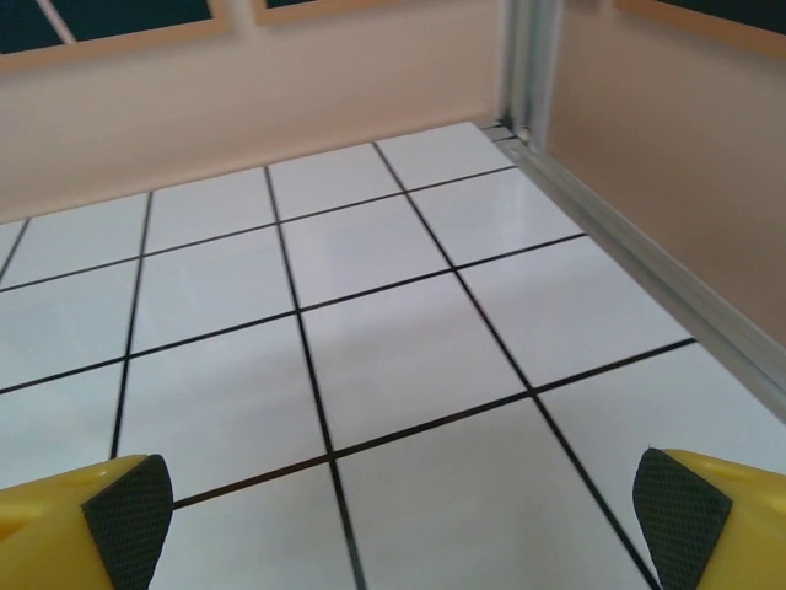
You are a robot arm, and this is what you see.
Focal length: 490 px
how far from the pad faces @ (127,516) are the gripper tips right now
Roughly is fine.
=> 5 centimetres
